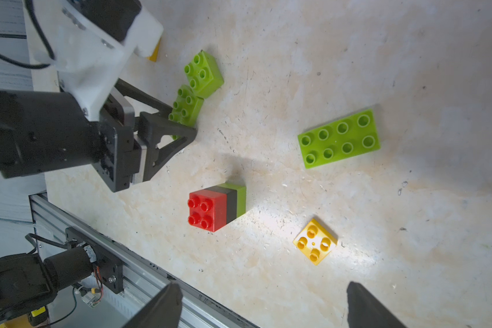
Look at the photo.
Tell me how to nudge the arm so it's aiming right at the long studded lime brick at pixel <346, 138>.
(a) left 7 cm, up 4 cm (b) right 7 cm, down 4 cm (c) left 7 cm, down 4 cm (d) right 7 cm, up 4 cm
d
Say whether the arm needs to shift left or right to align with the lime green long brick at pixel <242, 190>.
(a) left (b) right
a
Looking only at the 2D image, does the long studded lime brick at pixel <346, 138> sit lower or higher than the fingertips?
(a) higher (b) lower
a
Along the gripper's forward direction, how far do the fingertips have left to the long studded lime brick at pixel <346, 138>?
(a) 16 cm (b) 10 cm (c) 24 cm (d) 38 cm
b
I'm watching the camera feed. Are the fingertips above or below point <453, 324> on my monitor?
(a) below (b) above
b
